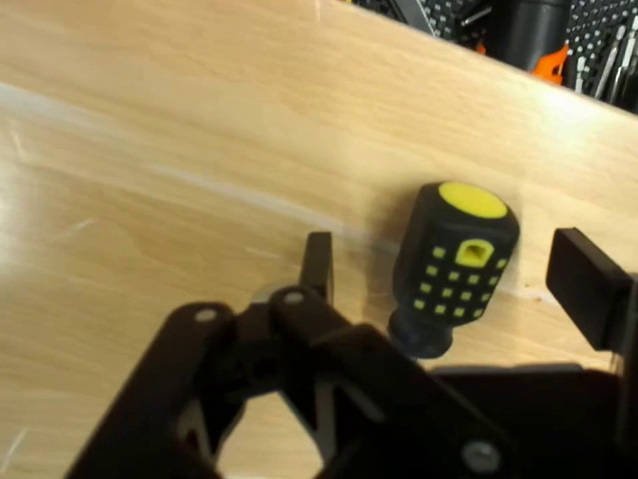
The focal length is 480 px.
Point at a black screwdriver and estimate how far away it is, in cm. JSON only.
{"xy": [452, 287], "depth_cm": 15.5}
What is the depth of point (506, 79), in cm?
15.9
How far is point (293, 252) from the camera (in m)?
0.176
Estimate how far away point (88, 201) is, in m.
0.162
